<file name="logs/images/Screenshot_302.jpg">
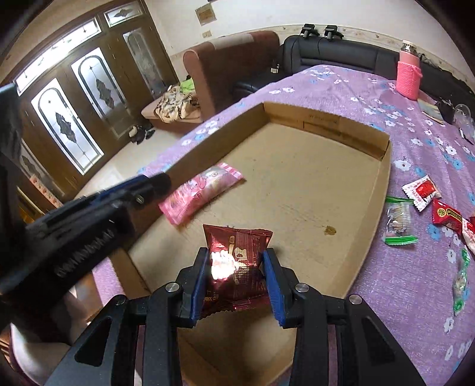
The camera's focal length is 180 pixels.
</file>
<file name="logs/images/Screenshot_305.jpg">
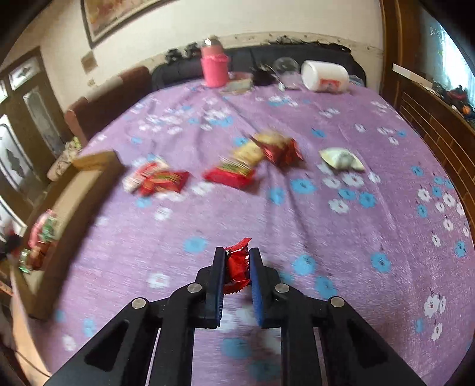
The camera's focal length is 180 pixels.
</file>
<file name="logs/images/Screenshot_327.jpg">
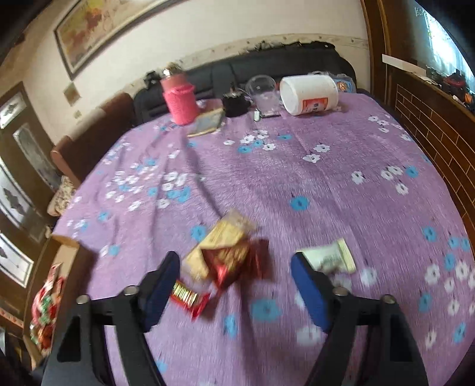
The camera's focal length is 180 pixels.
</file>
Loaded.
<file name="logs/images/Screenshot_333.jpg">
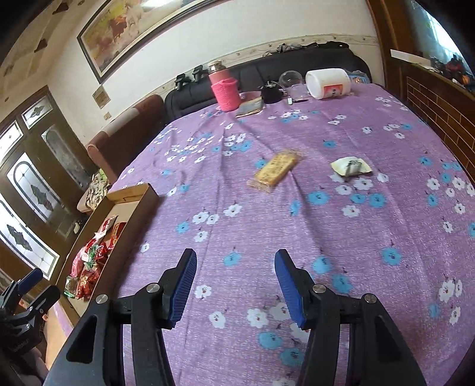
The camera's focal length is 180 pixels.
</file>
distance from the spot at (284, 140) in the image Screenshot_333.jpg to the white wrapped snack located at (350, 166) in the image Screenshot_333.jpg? ~0.147 m
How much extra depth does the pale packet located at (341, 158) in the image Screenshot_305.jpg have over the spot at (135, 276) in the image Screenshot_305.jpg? ~0.035 m
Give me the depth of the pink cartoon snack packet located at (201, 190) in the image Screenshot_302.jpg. ~0.193 m
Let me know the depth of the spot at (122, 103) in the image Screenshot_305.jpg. ~1.209 m
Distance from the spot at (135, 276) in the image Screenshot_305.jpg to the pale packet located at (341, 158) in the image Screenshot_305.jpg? ~0.261 m
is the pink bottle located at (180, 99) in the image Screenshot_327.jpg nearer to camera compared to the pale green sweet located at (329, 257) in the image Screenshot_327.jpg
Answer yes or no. no
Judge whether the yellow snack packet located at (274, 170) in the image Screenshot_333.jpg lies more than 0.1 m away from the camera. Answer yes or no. yes
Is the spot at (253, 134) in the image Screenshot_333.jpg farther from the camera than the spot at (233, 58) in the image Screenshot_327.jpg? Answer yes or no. no
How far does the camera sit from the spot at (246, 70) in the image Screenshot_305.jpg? ~1.110 m
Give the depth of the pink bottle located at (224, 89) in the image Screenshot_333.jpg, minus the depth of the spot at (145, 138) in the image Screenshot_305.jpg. 0.174 m
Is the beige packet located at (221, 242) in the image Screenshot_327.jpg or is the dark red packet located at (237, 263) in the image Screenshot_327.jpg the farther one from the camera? the beige packet
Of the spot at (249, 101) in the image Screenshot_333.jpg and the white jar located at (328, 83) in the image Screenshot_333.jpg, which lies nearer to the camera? the white jar located at (328, 83) in the image Screenshot_333.jpg
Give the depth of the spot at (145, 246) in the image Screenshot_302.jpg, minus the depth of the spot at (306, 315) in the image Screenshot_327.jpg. 0.059 m
